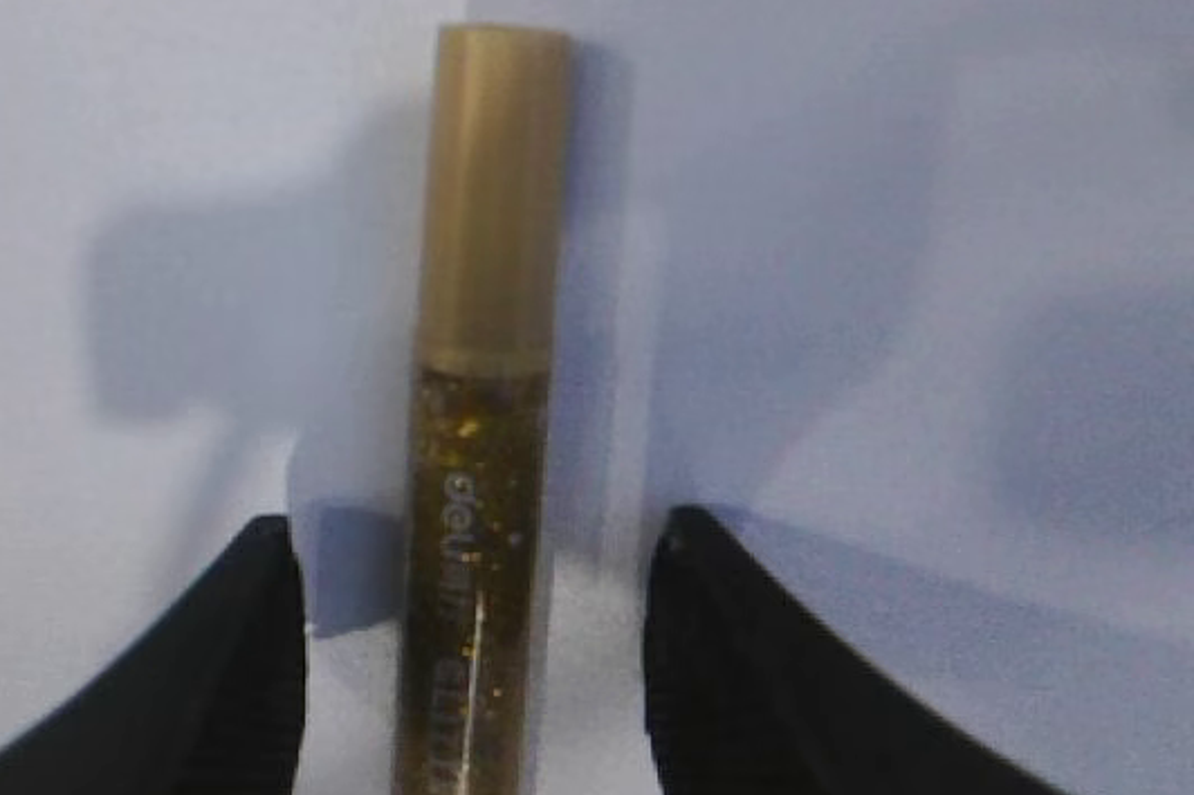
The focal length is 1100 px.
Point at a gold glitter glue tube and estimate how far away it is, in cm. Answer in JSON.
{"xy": [503, 79], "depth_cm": 10.1}
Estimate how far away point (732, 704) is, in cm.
9.0
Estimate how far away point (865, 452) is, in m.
0.117
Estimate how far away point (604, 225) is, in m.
0.114
